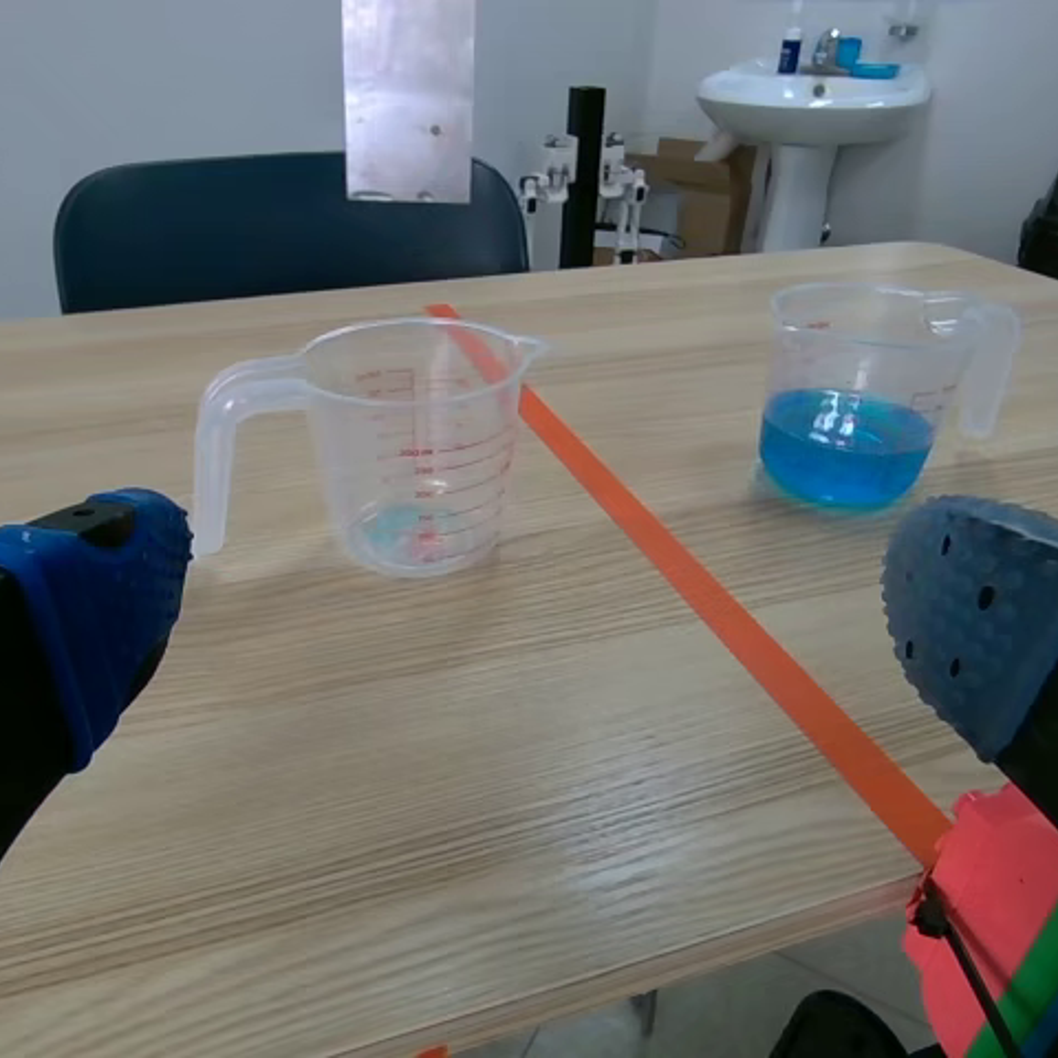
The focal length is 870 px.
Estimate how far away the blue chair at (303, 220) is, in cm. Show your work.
Real span ≈ 41.0 cm
Endpoints: (54, 243), (519, 201)
Span in pixels = √((519 - 54)² + (243 - 201)²) = 467 px
Depth = focal length · real span / span in pixels = 870 · 41.0 / 467 = 76.4 cm
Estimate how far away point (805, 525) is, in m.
0.41
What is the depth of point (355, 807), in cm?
26.6
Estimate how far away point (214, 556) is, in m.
0.38
